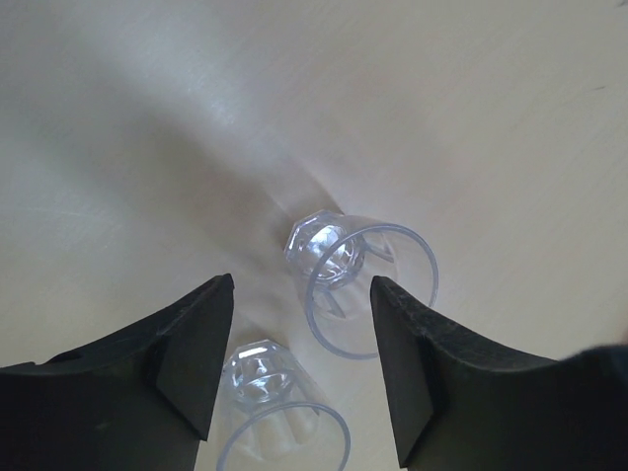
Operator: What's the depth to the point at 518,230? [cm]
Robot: 27.7 cm
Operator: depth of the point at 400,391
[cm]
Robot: 10.5 cm
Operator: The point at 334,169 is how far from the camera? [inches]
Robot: 8.8 in
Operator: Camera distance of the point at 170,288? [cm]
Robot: 21.1 cm
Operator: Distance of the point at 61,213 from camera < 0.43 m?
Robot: yep
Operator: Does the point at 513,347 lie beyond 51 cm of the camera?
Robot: nope
